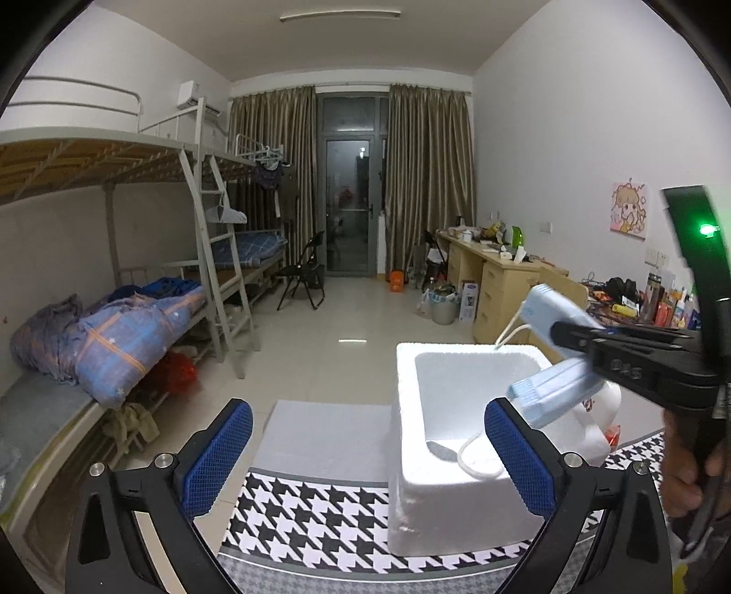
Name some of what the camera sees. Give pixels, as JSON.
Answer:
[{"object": "foam box", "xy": [456, 462]}]

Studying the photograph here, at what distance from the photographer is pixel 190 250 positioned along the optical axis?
2.645 meters

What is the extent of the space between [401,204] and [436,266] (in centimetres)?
101.3

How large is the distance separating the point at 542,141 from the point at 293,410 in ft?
8.405

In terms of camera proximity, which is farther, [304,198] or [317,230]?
[317,230]

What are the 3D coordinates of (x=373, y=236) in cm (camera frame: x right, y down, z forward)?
(7.6, -110.1, 367.2)

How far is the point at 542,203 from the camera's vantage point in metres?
1.854

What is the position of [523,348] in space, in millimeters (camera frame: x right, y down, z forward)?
(183, 36, 293)

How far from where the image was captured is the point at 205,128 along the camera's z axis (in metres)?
2.447

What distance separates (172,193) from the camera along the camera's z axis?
2.167 metres

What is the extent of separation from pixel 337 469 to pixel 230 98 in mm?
4528

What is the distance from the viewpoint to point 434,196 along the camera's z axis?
10.940 feet

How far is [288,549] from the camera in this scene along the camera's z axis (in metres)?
0.211

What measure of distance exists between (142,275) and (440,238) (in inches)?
125.70

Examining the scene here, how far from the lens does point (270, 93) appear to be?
2735 millimetres

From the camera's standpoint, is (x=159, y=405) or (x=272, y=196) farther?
(x=272, y=196)

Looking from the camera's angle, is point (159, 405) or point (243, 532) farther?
point (159, 405)

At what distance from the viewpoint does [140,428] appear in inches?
39.11
